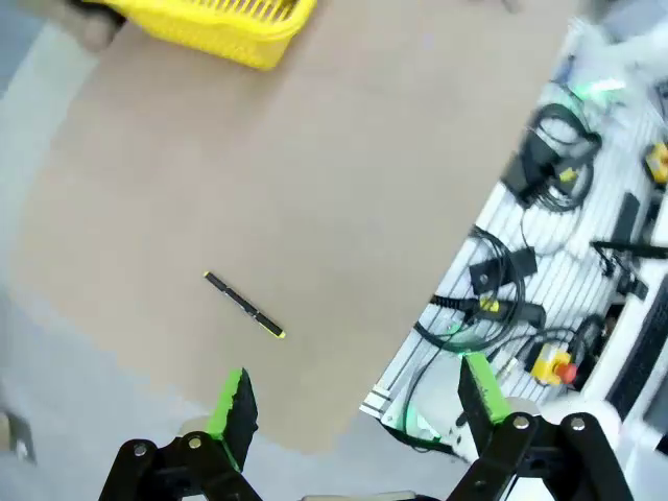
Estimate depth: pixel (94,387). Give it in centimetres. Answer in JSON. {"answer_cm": 131.4}
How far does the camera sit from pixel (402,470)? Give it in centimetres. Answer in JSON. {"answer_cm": 148.1}
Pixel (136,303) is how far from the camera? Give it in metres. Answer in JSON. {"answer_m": 0.472}
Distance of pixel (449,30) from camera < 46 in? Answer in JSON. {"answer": true}
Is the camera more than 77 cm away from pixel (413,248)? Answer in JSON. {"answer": false}
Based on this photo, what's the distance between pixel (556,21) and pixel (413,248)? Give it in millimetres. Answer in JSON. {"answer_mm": 508}
